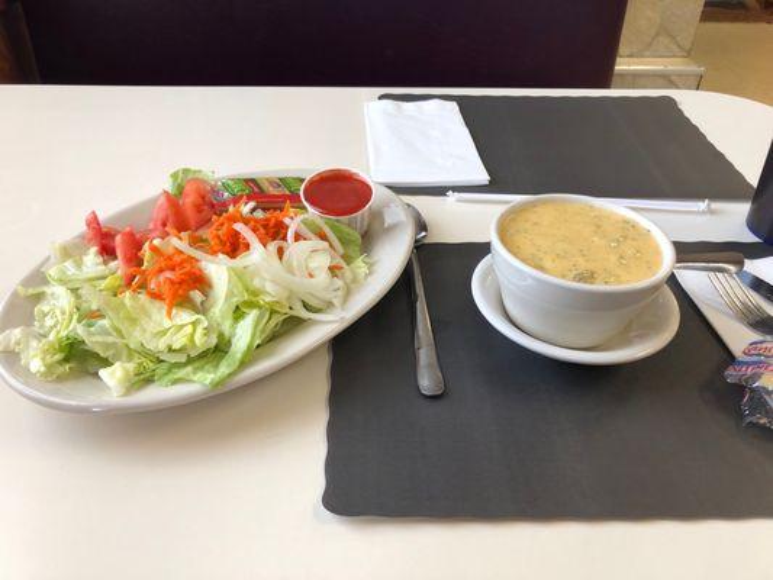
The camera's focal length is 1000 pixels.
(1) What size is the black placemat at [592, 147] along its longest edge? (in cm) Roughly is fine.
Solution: 36cm
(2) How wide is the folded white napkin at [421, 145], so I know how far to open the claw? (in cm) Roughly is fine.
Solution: 12cm
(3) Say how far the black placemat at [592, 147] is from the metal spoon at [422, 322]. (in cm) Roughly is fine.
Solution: 35cm
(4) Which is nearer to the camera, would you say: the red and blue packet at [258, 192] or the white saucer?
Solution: the white saucer
